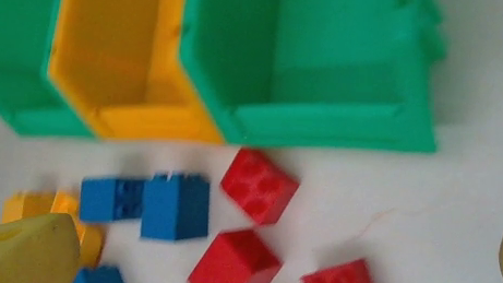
Regarding the picture, is the orange bin @ (115, 66) down or up from the small blue lego @ (107, 198)?

up

In the camera image, which side of the hand is the blue brick @ (175, 202) on: right or left?

left

What lateral direction in this image must the orange bin @ (115, 66) travel to become aligned with the gripper?

right

From the camera's view, does the gripper sit left or right of the small blue lego @ (107, 198)?

right

To be placed on the blue brick @ (175, 202), does the orange bin @ (115, 66) have to go down or up in the frame?

down

